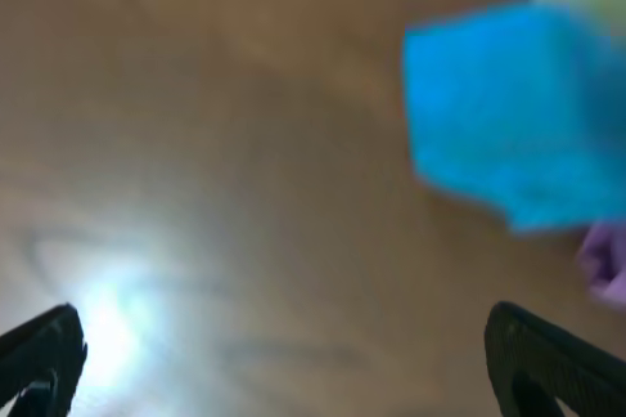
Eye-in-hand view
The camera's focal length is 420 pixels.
The sideways correction needed to align the end effector with the blue cloth at (552, 119) is 0.188 m right.
Along the gripper's pointing direction, the blue cloth at (552, 119) lies ahead of the fingertips by 0.208 m.
